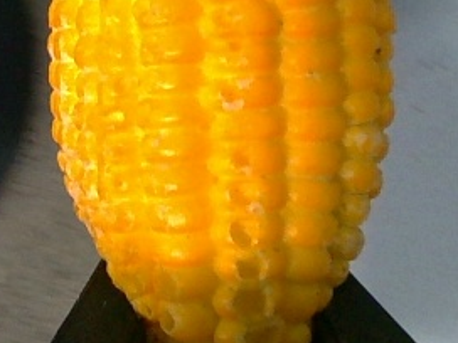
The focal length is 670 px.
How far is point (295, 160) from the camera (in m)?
0.07
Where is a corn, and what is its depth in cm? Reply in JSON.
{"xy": [223, 12], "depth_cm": 7.3}
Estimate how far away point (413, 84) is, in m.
0.19
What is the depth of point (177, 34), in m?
0.07
